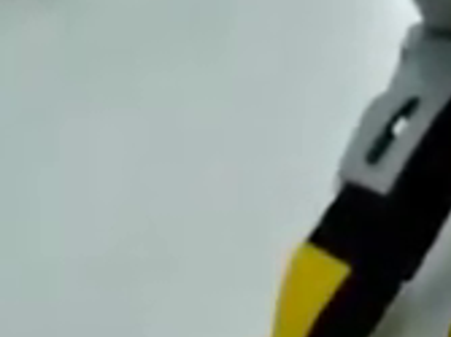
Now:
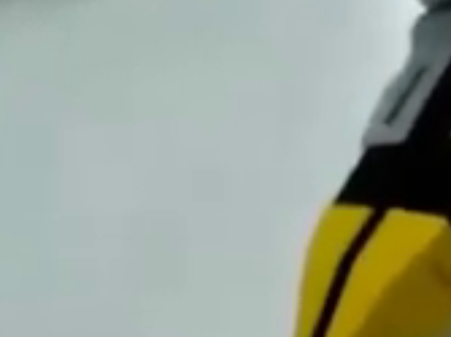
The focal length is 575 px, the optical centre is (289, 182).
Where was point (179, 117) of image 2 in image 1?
[177, 116]
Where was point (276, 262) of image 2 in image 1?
[276, 266]
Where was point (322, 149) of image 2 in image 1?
[321, 155]
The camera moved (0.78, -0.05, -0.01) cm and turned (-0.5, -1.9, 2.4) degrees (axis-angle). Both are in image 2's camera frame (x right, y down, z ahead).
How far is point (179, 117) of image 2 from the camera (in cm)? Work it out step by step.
Same point in image 1: (177, 116)
Lens distortion: small
Corrected for the turn = (177, 116) rotated by (0.5, 1.9, -2.4) degrees = (194, 116)
Disparity in x = 194 − 179 = 15 px
Pixels from centre = 194 − 289 = -95 px
Depth = (focal length × move right − pixels from centre × move ahead) / disparity = (575 × 0.78 − (-95) × (-0.01)) / 15 = (448.5 − 0.95) / 15 = 447.55 / 15 = 29.8 cm
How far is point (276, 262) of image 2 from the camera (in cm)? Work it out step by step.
Same point in image 1: (276, 266)
Lens distortion: small
Corrected for the turn = (276, 266) rotated by (0.5, 1.9, -2.4) degrees = (298, 261)
Disparity in x = 298 − 276 = 22 px
Pixels from centre = 298 − 289 = 9 px
Depth = (focal length × move right − pixels from centre × move ahead) / disparity = (575 × 0.78 − 9 × (-0.01)) / 22 = (448.5 − (-0.09)) / 22 = 448.59 / 22 = 20.4 cm
